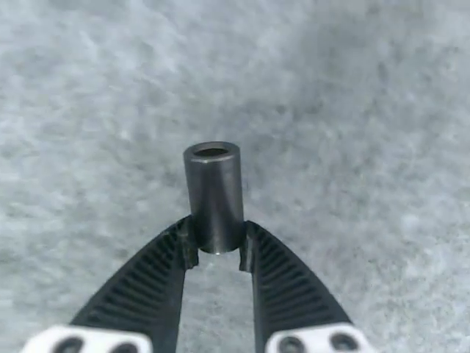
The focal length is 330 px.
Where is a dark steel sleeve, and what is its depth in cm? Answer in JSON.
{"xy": [213, 167], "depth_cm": 10.1}
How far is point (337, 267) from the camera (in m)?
0.15
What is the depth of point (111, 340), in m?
0.07
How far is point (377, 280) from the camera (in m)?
0.15
